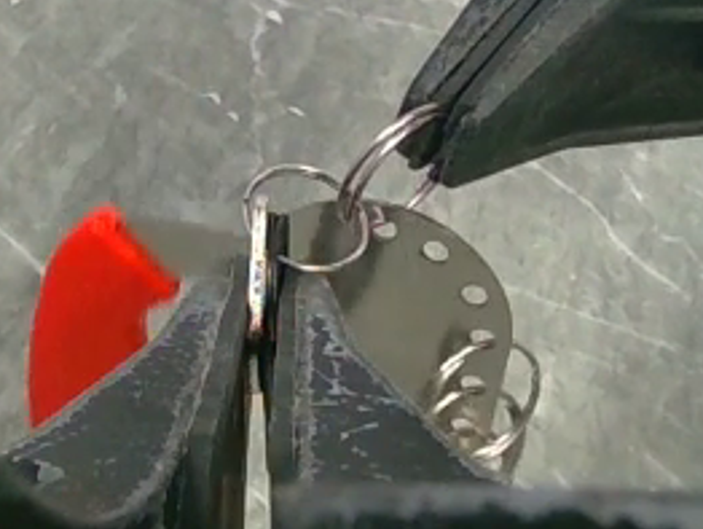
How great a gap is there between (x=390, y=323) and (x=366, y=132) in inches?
14.31

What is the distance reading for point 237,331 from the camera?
12.2cm

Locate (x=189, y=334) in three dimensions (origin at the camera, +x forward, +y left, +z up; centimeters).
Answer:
(11.3, 1.7, -0.7)

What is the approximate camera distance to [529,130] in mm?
158

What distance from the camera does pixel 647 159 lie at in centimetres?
54.2

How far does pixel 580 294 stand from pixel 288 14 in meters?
0.22

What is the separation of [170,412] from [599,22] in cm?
9.0

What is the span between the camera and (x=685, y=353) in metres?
0.46

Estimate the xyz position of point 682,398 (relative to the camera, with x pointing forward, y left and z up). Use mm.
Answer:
(444, -136, -54)

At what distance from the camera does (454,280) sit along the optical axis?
0.512ft

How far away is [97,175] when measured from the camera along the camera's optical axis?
1.476 feet

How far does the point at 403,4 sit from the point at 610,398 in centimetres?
26.3

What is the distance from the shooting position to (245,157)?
478 mm

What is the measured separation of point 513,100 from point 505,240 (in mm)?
335

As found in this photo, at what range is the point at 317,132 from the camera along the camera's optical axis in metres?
0.50

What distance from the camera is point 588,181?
1.707 feet

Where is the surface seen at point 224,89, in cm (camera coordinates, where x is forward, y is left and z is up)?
(50.6, 6.2, 8.5)
